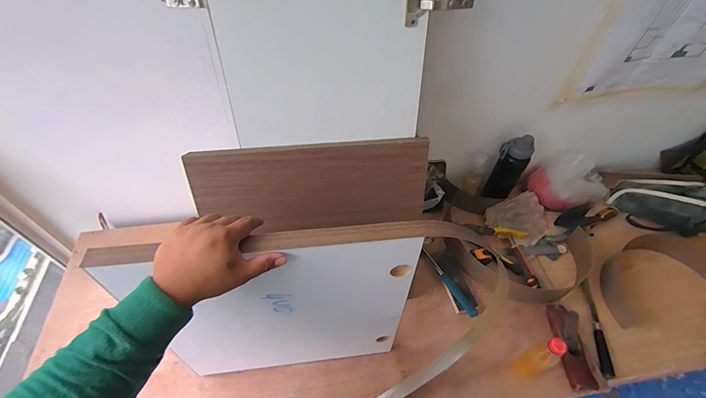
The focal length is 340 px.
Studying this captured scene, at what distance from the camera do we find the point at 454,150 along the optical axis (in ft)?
3.107

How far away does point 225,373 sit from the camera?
76.3cm

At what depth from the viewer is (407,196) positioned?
715mm

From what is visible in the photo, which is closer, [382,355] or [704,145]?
[382,355]

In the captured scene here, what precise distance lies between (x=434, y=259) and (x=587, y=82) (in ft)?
1.921

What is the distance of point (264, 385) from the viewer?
753 mm

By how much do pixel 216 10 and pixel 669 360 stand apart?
3.995 ft

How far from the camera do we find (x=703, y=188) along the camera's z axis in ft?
3.327

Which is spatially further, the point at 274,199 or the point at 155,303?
the point at 274,199

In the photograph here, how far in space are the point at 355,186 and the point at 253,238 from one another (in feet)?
0.953

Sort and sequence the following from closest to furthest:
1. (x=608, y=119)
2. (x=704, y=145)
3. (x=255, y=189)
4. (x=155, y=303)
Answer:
1. (x=155, y=303)
2. (x=255, y=189)
3. (x=608, y=119)
4. (x=704, y=145)

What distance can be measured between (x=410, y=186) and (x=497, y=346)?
0.463 metres

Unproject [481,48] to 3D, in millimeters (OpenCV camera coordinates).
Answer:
(284, -332, 749)

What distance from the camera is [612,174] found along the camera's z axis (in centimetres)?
110.1

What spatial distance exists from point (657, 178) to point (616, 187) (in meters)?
0.116

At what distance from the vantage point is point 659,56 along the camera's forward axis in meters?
0.804

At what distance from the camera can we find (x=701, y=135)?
1089 mm

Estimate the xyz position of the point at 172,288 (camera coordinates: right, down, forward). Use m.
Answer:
(-0.206, 0.102, 0.386)

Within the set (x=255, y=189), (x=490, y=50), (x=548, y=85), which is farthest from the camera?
(x=548, y=85)

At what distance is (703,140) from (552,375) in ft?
3.043

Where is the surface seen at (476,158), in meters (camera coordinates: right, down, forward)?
(0.358, -0.117, 0.978)

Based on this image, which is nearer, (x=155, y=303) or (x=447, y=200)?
(x=155, y=303)

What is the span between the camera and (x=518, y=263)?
930mm
